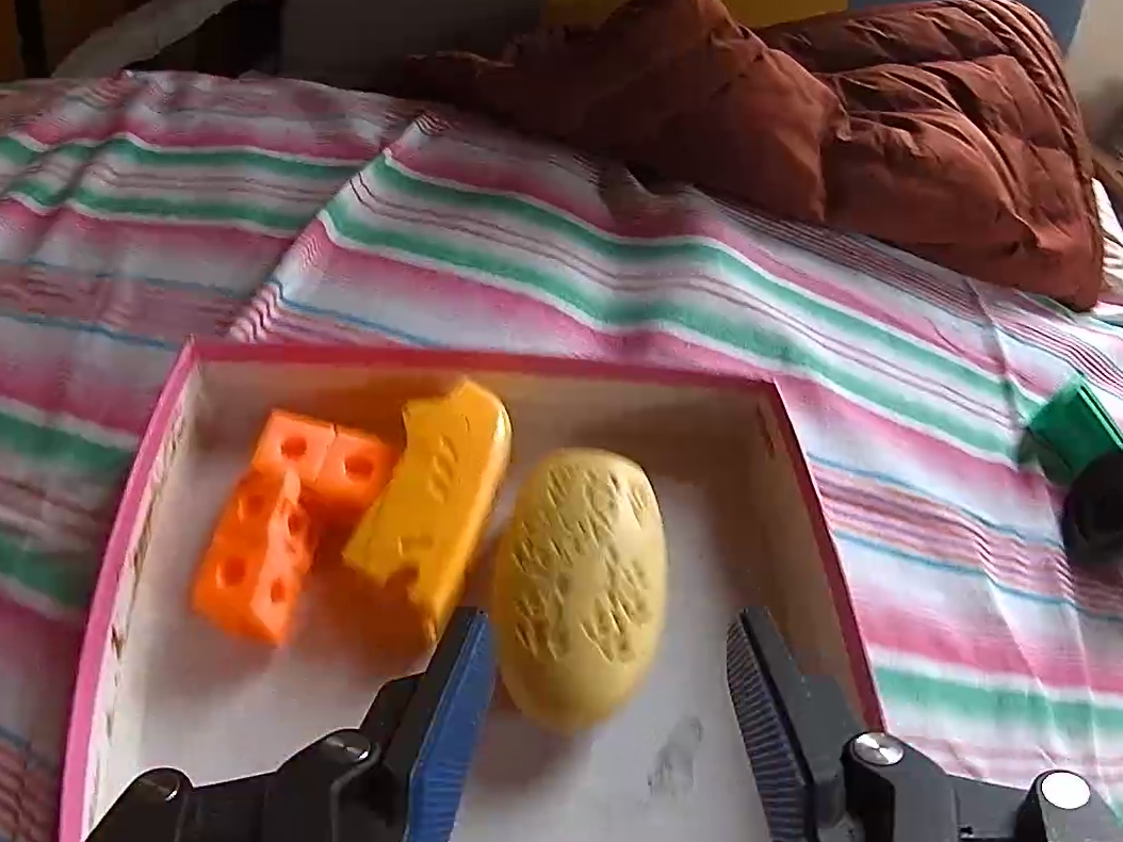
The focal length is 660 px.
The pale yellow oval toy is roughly 44 mm across.
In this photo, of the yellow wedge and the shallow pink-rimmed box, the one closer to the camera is the yellow wedge.
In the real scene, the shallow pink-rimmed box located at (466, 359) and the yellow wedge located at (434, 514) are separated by 51 mm, point to point.
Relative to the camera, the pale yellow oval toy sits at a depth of 148 mm.
